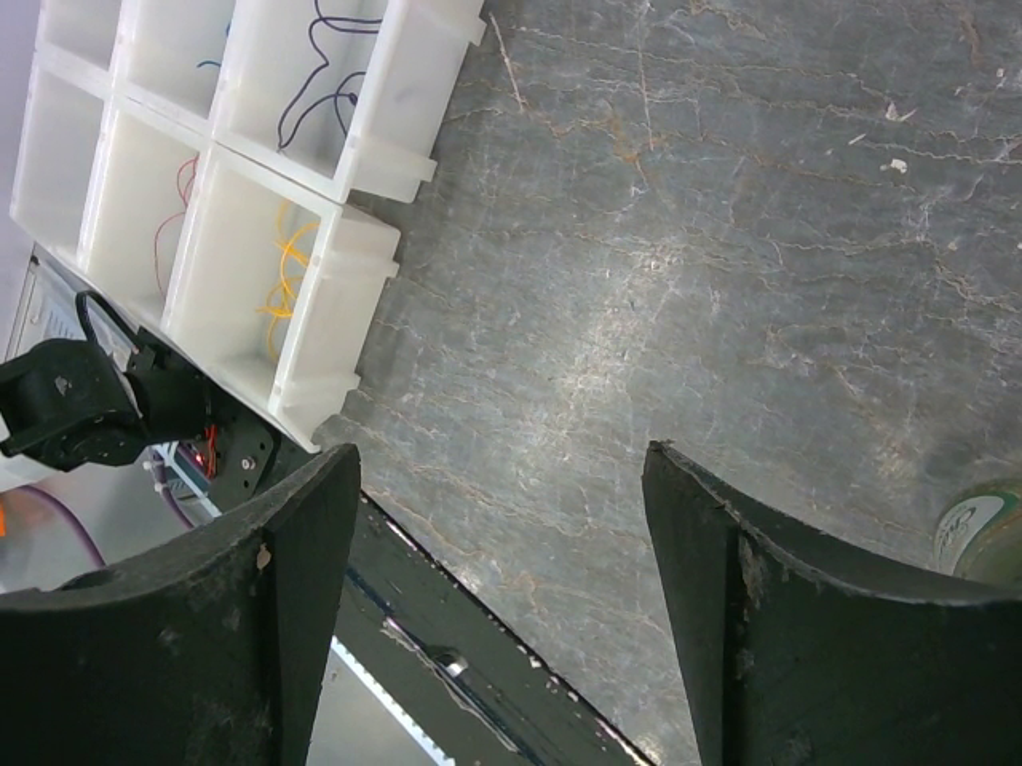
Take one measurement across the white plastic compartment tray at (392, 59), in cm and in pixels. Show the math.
Actual span: about 15.0 cm
Edge pixels: (216, 101), (447, 101)
Span in pixels = 447 - 216 = 231 px
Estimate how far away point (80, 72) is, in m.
0.477
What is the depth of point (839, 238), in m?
0.312
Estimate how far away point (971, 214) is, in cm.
28.5
